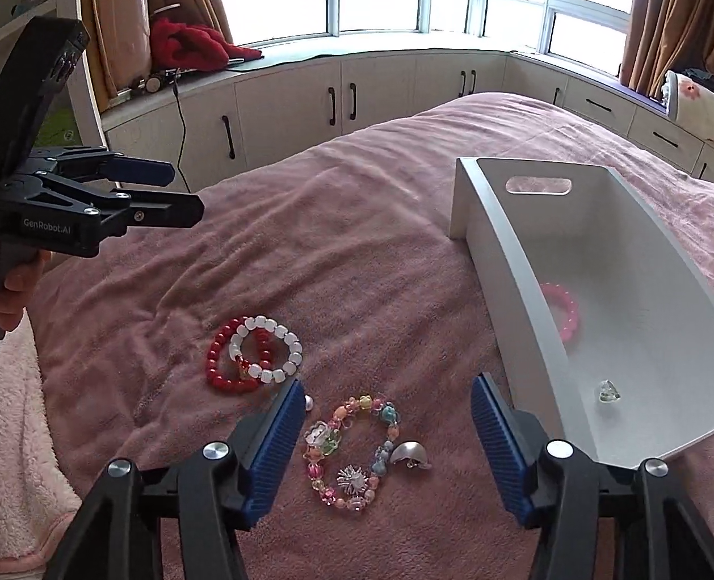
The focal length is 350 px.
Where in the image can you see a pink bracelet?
[564, 311]

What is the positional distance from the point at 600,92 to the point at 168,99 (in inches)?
65.81

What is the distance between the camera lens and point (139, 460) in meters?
0.211

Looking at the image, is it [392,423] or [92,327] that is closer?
[392,423]

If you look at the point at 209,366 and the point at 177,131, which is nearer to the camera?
the point at 209,366

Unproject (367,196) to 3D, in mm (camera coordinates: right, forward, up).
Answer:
(12, 408, 112)

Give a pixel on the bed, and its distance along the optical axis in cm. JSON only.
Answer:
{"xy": [391, 232], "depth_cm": 36.2}

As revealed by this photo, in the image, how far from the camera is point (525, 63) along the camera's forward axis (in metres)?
1.315

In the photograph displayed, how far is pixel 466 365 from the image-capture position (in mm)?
260

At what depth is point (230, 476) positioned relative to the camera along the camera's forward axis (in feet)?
0.234

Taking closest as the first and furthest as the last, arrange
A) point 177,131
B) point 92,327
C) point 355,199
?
point 92,327
point 355,199
point 177,131

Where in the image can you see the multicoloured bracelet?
(351, 453)

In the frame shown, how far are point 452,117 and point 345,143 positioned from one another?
241mm

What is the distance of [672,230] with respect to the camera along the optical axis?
0.353 m

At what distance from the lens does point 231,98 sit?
30.32 inches

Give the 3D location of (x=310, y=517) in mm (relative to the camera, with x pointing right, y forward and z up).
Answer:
(-33, 188, -145)

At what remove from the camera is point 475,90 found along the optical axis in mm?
1373

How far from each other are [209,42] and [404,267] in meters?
0.920

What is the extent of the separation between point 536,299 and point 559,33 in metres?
2.402

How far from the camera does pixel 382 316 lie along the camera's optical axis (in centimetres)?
29.5
